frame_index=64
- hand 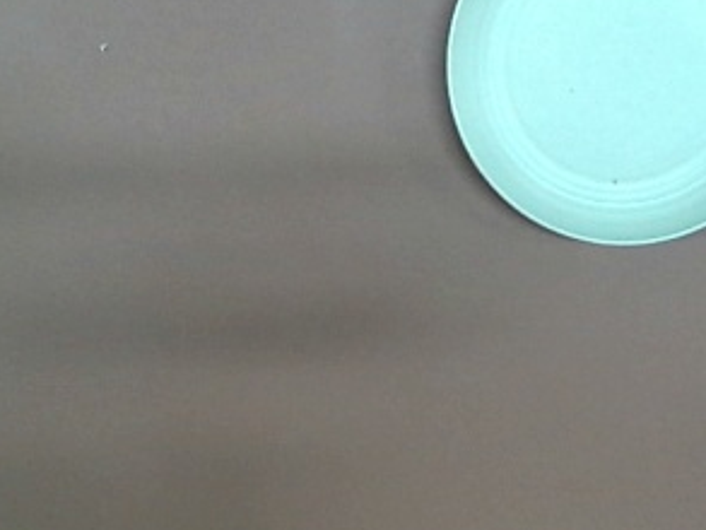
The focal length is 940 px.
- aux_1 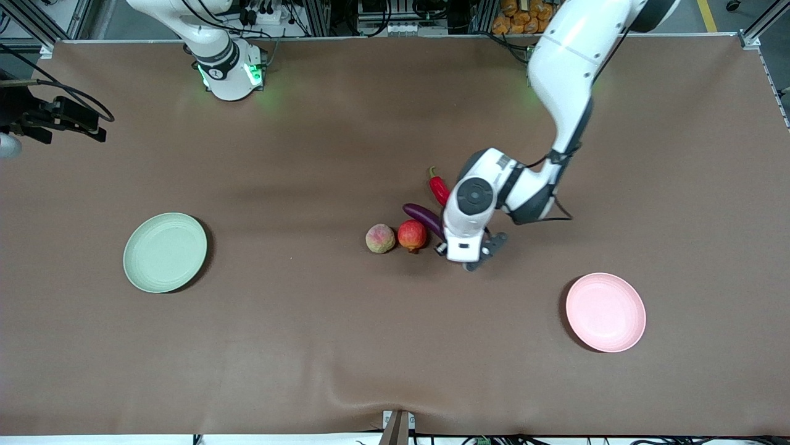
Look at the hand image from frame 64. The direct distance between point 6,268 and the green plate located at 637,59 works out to 17.7in.
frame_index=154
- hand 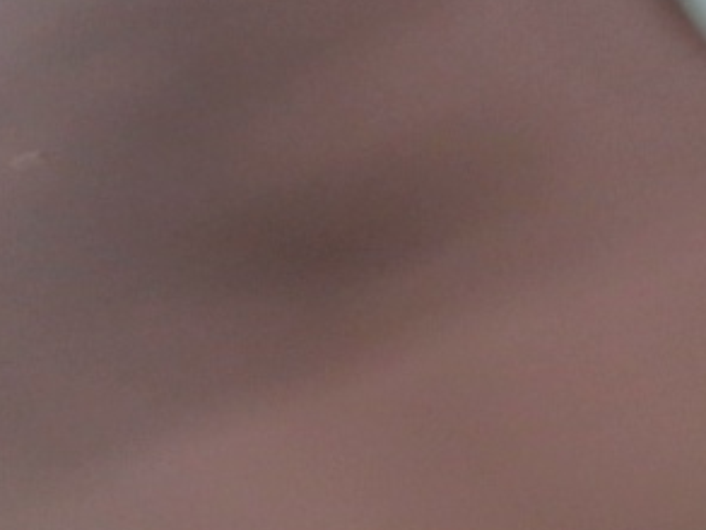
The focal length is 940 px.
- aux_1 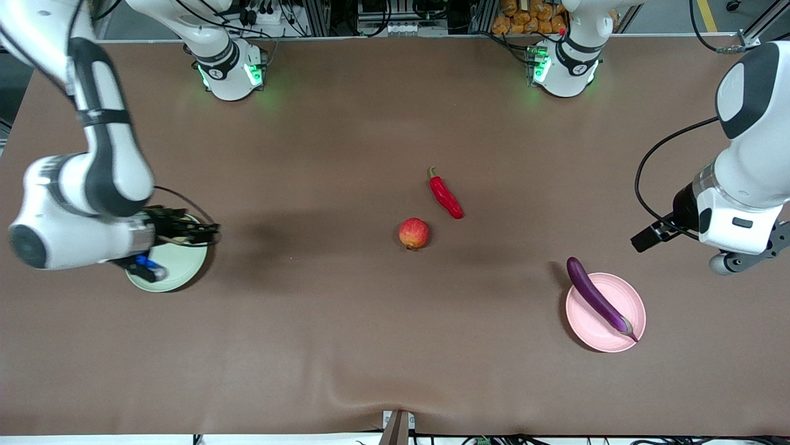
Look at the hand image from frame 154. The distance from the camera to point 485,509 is 16.7in.
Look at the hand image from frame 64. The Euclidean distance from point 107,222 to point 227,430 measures 6.6in.
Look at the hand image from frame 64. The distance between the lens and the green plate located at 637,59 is 22.4in.
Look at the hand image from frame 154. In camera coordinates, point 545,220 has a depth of 12.9in.
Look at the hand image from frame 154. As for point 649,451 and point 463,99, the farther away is point 649,451.
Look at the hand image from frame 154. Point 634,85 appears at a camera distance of 11.6in.
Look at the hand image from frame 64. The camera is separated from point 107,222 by 25.7in.
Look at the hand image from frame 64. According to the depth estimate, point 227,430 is 26.7in from the camera.
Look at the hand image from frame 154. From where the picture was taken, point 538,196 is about 12.7in away.
